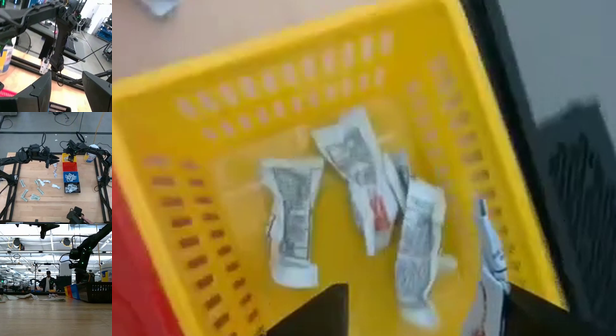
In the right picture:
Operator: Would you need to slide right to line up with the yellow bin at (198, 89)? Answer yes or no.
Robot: no
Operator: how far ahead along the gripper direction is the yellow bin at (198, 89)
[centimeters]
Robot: 3.7
